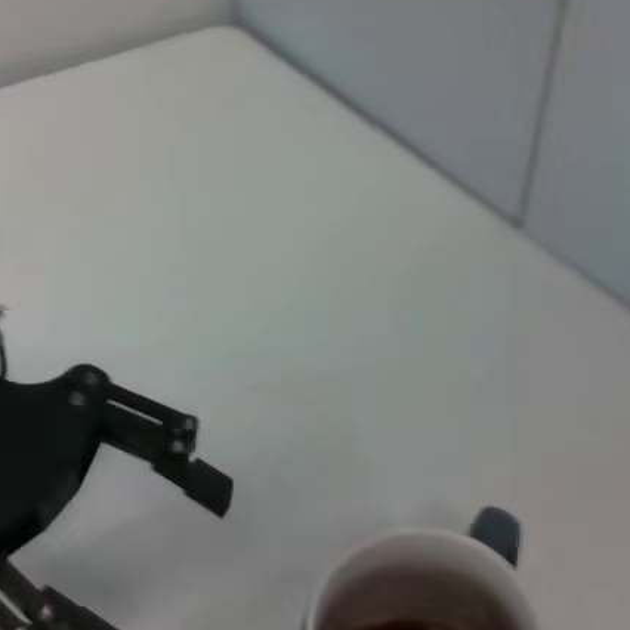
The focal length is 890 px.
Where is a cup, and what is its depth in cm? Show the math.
Position in the image: (414, 583)
Edges: (326, 574), (513, 574)
Apparent size = 513 - 326 = 187 px
Actual size ≈ 6.5 cm
Depth = focal length × actual size / apparent size = 890 × 6.5 / 187 = 30.9 cm
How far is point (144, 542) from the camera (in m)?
0.424
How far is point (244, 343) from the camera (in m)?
0.519
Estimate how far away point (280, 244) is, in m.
0.585
